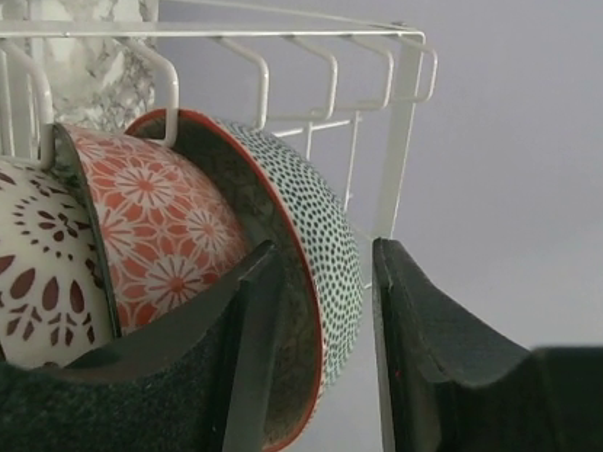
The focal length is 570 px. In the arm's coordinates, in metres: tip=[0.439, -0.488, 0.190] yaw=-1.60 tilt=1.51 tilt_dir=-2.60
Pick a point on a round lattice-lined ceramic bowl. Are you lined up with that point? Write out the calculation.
Round lattice-lined ceramic bowl: pixel (279, 195)
Where the gripper would land if it went straight down: (308, 249)
Gap right in the image ≈ 0.010 m (measured parallel to the ground, though from here the point appears left of the landing spot)
Gap up in the image ≈ -0.010 m (measured parallel to the ground, though from here the point appears above the landing spot)
Image right, in the arm's axes = (cos(yaw), sin(yaw)) = (cos(-1.60), sin(-1.60)) = (-0.029, -1.000)
Image up, in the arm's axes = (-sin(yaw), cos(yaw)) = (1.000, -0.029)
Move = gap right · image right + gap up · image up = 0.010 · (-0.029, -1.000) + (-0.010) · (1.000, -0.029) = (-0.010, -0.010) m
Goal = tip + move = (0.439, -0.488) + (-0.010, -0.010) = (0.429, -0.498) m
Distance to move = √((-0.010)² + (-0.010)²) = 0.014 m
Lined up (within 0.02 m)? 0.014 < 0.02, so yes
